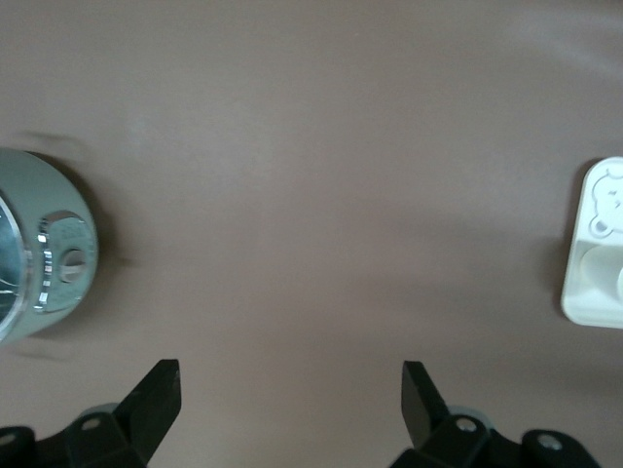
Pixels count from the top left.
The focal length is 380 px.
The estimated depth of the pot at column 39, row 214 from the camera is 41.2 centimetres.
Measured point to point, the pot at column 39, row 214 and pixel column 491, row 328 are 57.6 centimetres apart.
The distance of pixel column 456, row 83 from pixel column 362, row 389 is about 43.1 centimetres.
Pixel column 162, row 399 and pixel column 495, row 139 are 48.8 centimetres apart.
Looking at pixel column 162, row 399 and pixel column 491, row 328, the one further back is pixel column 491, row 328.
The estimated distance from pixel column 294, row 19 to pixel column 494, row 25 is 25.0 centimetres.
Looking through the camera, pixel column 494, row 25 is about 46.5 centimetres away.
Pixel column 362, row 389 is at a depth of 53.7 centimetres.
